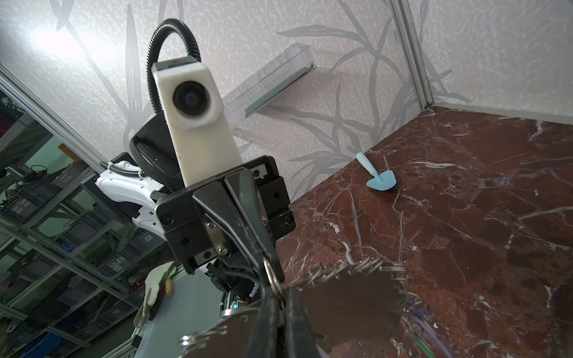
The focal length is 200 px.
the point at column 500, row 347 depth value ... 9.7 in
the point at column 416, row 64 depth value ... 25.9 in
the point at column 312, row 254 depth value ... 20.4 in
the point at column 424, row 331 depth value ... 11.6 in
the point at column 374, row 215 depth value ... 19.4 in
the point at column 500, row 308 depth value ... 10.6 in
